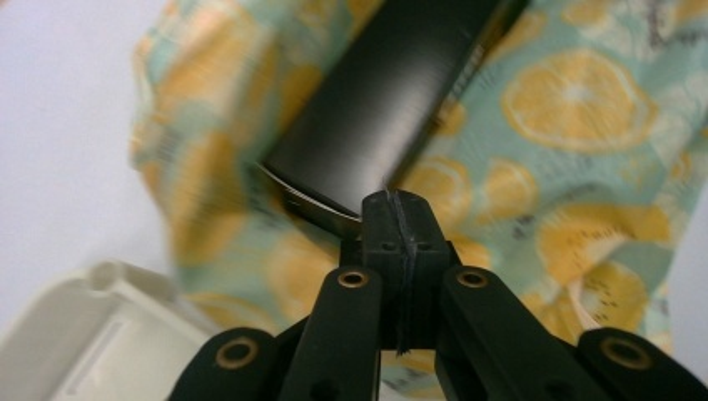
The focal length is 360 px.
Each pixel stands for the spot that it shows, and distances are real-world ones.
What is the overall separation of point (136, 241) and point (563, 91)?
21.6cm

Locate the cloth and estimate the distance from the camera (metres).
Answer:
(576, 109), 0.135 metres

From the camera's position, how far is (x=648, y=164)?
0.121 metres

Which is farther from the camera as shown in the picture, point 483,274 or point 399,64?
point 399,64

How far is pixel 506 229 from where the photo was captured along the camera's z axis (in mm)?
130

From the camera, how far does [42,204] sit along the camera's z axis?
0.210 meters

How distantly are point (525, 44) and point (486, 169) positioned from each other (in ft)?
0.229

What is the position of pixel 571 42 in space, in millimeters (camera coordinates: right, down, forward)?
(92, -67, 152)

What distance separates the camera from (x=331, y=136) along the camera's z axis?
0.142m

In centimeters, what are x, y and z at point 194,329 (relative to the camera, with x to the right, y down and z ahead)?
(-6.1, 4.9, 13.7)

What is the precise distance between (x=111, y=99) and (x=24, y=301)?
128 millimetres

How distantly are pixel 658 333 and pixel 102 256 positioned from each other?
26.1 cm

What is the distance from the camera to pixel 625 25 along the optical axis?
152 millimetres

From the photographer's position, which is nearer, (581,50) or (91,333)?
(581,50)

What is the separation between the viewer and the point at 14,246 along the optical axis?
0.202 meters

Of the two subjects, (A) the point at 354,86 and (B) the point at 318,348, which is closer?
(B) the point at 318,348

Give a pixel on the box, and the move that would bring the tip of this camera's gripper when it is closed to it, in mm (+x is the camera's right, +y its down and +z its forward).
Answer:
(376, 109), offset (-1, -44, 31)

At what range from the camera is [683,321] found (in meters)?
0.150

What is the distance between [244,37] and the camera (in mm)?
126
